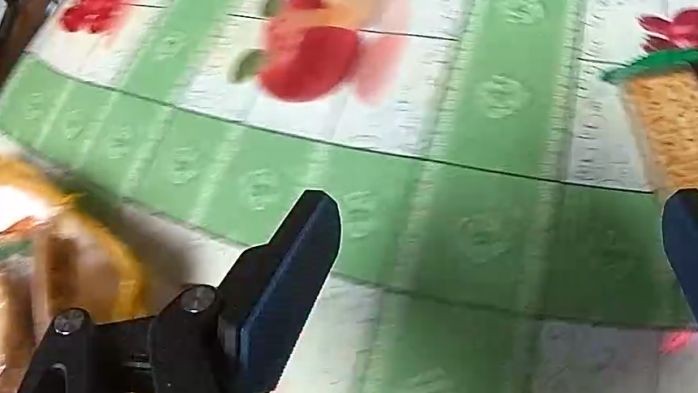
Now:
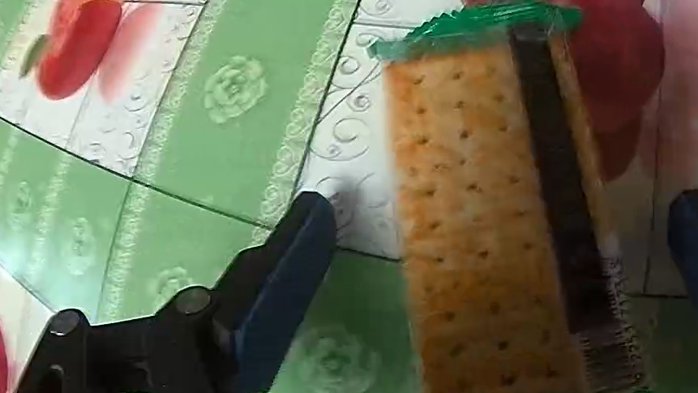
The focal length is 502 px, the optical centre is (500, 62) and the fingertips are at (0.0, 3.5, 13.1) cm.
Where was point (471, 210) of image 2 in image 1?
[693, 150]
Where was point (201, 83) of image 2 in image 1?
[472, 92]
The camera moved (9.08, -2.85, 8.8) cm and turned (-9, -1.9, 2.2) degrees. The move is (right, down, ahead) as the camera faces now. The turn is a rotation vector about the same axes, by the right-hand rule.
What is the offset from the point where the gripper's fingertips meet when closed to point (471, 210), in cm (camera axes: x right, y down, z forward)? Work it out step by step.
Match in image 1: (693, 150)
Lens distortion: too large to triangulate
Depth ~ 10.1 cm
Right of the camera = (x - centre x) * depth / focal length = (471 - 500) * 10.1 / 502 = -0.6 cm
Down from the camera = (y - centre y) * depth / focal length = (210 - 62) * 10.1 / 502 = 3.0 cm
From the fingertips = (right, down, depth) - fingertips = (-0.6, 3.0, 10.1) - (0.0, 3.5, 13.1) = (-0.6, -0.5, -3.0) cm
Between the fingers? maybe
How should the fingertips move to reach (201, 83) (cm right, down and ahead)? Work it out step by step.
Match in image 1: (472, 92)
Lens distortion: too large to triangulate
Depth ~ 14.2 cm
Right of the camera ~ -9.7 cm
Down from the camera ~ 0.7 cm
From the fingertips = (right, down, depth) - fingertips = (-9.7, 0.7, 14.2) - (0.0, 3.5, 13.1) = (-9.7, -2.8, 1.1) cm
Between the fingers? no
